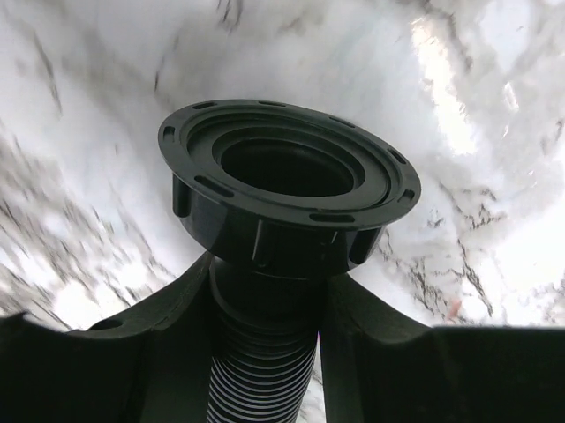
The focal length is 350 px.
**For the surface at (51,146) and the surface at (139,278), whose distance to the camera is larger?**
the surface at (139,278)

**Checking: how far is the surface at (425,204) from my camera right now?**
5.4 in

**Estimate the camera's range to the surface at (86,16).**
4.4 in

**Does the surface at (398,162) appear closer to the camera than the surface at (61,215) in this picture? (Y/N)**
Y

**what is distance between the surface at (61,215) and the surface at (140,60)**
3.1 in

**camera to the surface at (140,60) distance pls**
4.7 in

